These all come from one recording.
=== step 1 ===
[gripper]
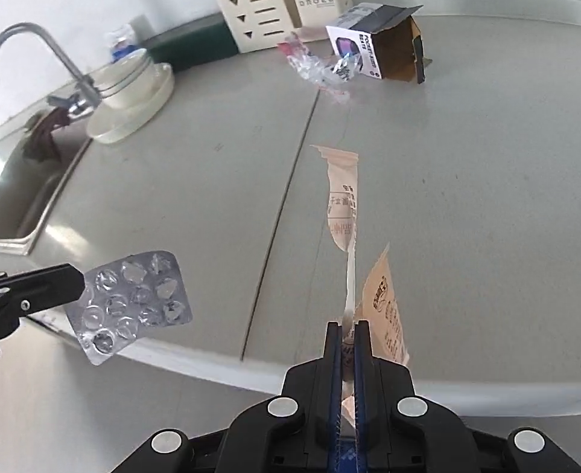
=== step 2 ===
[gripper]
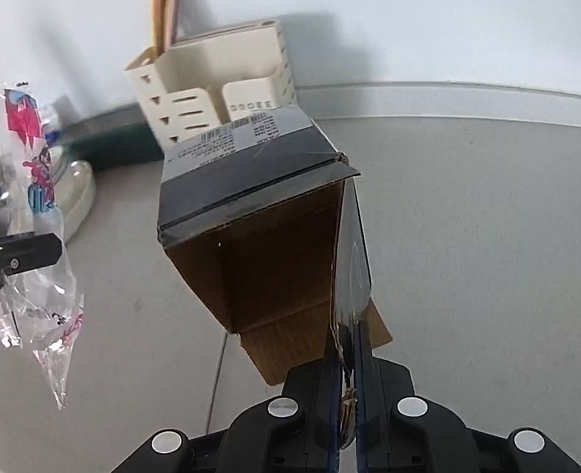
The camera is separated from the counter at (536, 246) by 33.5 centimeters.
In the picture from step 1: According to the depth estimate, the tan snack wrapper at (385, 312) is 14.3 centimeters from the camera.
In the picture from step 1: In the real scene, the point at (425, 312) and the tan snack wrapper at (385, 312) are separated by 15.3 centimeters, point to point.
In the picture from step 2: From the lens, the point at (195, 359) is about 34.7 centimeters away.
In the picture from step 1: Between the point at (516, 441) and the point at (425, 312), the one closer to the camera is the point at (516, 441).
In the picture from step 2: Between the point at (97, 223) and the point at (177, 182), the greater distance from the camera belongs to the point at (97, 223).
